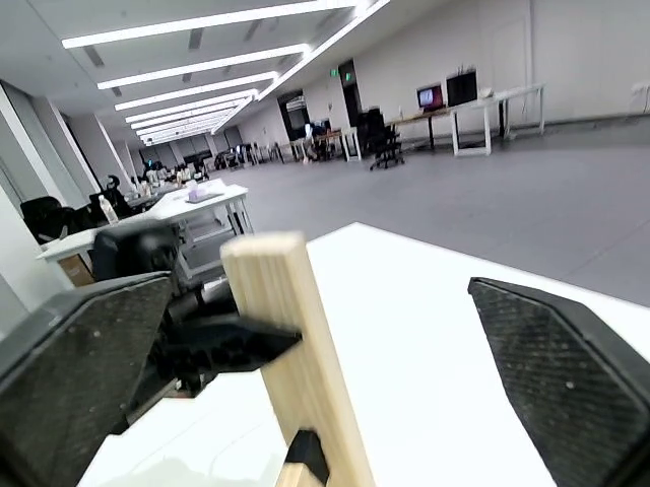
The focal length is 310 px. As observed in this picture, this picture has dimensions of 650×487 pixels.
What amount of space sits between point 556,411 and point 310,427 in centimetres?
11.6

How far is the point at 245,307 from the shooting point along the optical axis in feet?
0.472

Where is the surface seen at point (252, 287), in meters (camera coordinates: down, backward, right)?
(0.012, -0.139, -0.032)

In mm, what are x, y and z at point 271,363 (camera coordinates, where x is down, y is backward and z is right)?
(46, -138, -23)

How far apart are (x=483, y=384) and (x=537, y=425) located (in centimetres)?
28.6

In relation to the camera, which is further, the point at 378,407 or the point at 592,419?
the point at 378,407

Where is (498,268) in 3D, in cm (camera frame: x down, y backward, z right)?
(1.2, -49.7, 28.2)

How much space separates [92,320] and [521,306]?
0.096 meters

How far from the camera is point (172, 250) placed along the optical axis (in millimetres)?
174

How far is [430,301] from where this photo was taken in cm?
46.4

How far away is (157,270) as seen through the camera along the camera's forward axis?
167 millimetres

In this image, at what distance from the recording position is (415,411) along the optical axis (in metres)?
0.303

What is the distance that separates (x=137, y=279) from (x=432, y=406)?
0.305 m

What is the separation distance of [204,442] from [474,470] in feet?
0.872

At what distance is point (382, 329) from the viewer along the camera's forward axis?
43.3cm

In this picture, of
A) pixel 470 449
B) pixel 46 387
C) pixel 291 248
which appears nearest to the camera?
pixel 46 387

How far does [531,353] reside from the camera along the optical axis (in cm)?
7.0

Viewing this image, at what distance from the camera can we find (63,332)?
0.057 metres

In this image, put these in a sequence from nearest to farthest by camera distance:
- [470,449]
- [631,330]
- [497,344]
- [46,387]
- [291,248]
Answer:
[46,387] → [497,344] → [291,248] → [470,449] → [631,330]

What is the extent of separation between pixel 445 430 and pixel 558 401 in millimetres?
257

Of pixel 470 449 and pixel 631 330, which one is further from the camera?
pixel 631 330

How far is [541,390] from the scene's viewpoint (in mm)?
67
